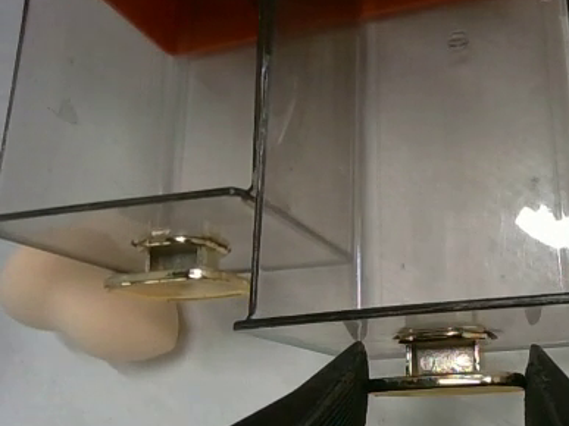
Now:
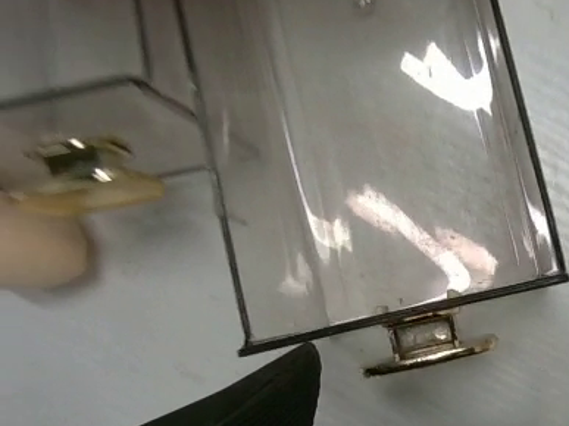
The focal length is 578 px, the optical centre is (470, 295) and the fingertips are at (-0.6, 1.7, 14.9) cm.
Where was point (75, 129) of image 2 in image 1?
[183, 227]
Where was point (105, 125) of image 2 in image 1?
[210, 225]
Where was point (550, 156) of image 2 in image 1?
out of view
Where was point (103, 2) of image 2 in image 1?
[237, 97]
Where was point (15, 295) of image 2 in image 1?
[107, 364]
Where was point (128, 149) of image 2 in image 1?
[227, 246]
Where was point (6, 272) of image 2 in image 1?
[100, 341]
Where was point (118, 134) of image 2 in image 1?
[220, 234]
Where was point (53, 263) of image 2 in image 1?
[146, 339]
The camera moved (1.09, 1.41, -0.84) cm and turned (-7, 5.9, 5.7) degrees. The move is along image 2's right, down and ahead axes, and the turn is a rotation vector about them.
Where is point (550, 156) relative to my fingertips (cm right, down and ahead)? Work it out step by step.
In image 1: out of view, so can't triangulate
Depth by eye ≈ 19.5 cm
Right of the camera = (x − centre x) × depth ÷ focal length = (550 − 470) × 19.5 ÷ 578 = 2.7 cm
Down from the camera = (y − centre y) × depth ÷ focal length = (156 − 295) × 19.5 ÷ 578 = -4.7 cm
Offset = (right, down, depth) − fingertips = (2.7, -4.7, 19.5) − (-0.6, 1.7, 14.9) = (3.3, -6.4, 4.6) cm
If I closed now, would that point be between the fingertips? no
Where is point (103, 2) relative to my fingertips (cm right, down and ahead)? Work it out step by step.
In image 1: (237, 97)
Lens distortion: too large to triangulate
Depth by eye ≈ 21.0 cm
Right of the camera ≈ -13.6 cm
Down from the camera ≈ -10.8 cm
Offset = (right, down, depth) − fingertips = (-13.6, -10.8, 21.0) − (-0.6, 1.7, 14.9) = (-13.0, -12.5, 6.1) cm
If I closed now, would that point be between the fingertips? no
